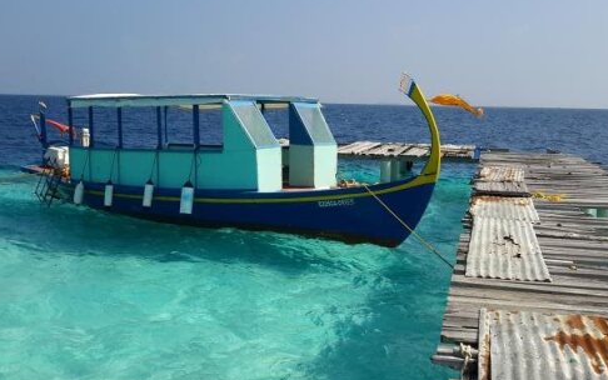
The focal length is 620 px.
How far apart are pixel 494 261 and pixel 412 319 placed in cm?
345

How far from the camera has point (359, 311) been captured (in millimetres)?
10736

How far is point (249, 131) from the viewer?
1412cm

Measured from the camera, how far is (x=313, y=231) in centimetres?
1417

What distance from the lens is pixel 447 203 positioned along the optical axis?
22687 mm

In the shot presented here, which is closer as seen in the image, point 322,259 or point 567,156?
point 322,259

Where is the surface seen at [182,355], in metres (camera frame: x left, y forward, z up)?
(1.77, 9.00, -2.41)

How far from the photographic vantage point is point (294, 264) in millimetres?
13495

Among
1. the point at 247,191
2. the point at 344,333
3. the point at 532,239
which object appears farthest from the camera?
the point at 247,191

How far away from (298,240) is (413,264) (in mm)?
2919

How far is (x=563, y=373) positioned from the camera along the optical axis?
433cm

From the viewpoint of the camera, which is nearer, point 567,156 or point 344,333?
point 344,333

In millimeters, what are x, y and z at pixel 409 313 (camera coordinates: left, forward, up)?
(-1848, 10621, -2154)

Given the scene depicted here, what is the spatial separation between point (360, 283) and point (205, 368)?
458 cm

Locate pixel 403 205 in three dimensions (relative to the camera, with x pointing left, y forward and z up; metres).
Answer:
(-2.17, 13.29, -0.34)

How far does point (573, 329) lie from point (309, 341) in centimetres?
497

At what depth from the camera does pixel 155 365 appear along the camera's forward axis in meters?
8.67

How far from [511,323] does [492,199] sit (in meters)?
6.27

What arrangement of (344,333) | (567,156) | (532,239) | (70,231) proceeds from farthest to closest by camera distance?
(567,156) → (70,231) → (344,333) → (532,239)

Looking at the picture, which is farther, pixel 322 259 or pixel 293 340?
pixel 322 259

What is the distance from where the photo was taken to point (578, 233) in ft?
28.7

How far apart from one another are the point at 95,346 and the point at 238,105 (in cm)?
666

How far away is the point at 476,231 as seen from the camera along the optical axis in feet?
28.0
